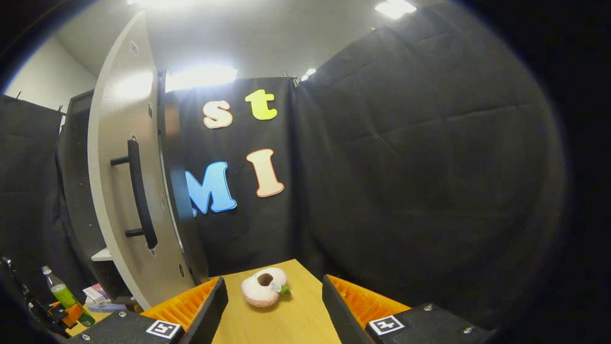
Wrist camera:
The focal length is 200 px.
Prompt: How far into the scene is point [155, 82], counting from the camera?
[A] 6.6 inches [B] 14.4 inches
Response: B

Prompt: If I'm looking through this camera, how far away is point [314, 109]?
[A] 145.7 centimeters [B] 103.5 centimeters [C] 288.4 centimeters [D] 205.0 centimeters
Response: B

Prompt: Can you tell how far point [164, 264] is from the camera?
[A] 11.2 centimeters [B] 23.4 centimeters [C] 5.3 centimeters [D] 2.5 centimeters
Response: B

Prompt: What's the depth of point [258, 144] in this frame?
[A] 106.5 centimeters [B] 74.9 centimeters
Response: A

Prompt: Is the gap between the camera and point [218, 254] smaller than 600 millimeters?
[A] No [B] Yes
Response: A

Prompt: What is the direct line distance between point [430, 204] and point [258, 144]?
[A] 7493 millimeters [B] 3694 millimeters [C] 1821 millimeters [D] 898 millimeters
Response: D

